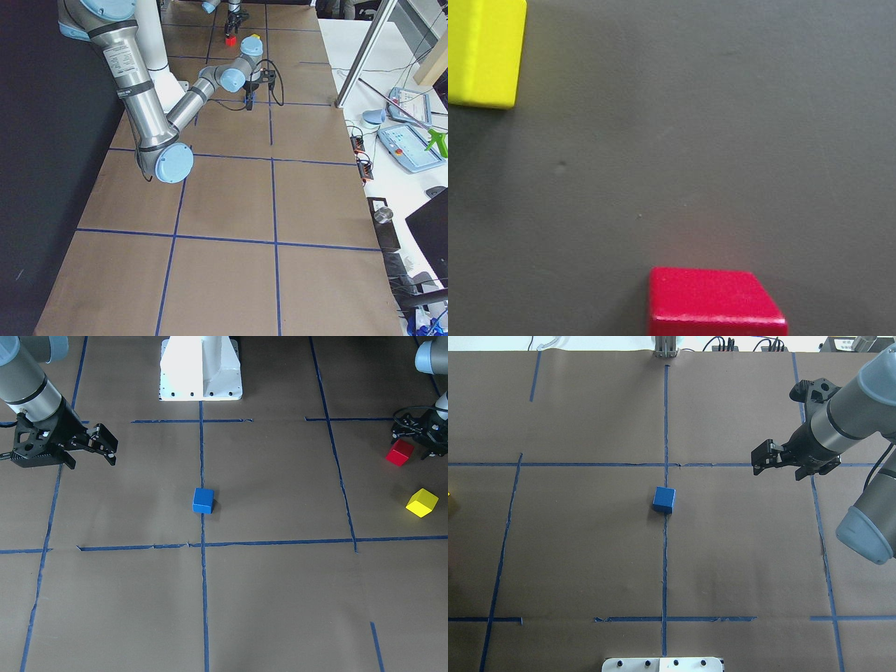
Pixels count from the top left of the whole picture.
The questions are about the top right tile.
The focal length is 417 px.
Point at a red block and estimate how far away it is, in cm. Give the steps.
Location: (716, 309)
Endpoints: (649, 308), (778, 308)
Size in the image = 778 − 649 = 129 px
Real size ≈ 4.9 cm
Distance = focal length × real size / size in the image = 417 × 4.9 / 129 = 15.8 cm
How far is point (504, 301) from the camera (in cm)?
19.1
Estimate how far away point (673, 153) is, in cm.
19.5
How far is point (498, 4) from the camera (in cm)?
15.4
